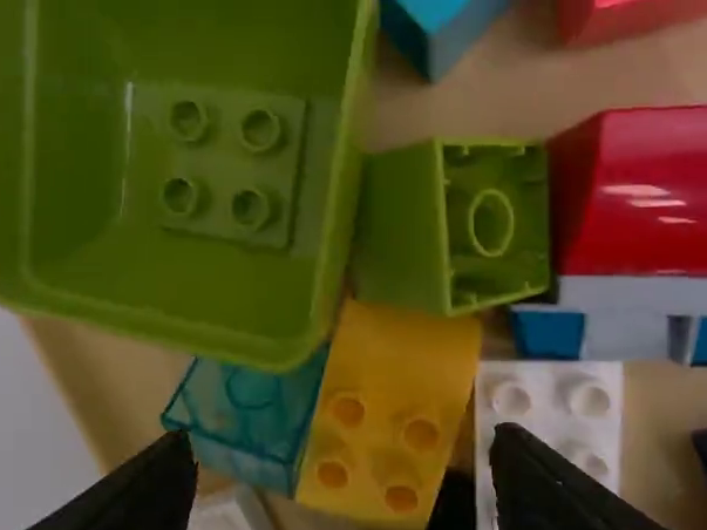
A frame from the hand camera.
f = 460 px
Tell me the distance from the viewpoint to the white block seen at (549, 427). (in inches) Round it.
approximately 4 inches
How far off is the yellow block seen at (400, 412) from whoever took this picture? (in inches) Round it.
approximately 4 inches
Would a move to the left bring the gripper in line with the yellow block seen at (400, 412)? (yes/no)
no
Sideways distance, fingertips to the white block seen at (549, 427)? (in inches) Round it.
right: 2 inches
